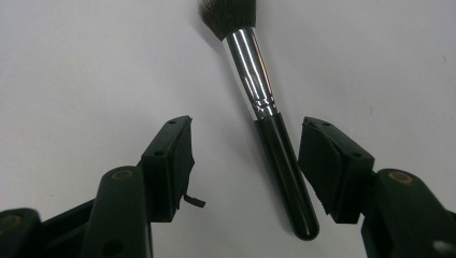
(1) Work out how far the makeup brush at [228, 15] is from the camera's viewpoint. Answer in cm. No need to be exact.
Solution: 12 cm
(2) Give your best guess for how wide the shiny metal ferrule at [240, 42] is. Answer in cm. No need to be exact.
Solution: 2 cm
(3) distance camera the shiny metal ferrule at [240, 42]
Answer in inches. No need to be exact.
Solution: 5 in
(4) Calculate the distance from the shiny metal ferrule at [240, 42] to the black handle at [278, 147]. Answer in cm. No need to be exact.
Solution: 6 cm
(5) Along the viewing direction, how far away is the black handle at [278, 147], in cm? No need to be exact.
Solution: 13 cm
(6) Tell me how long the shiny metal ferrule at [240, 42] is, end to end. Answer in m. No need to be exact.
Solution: 0.05 m
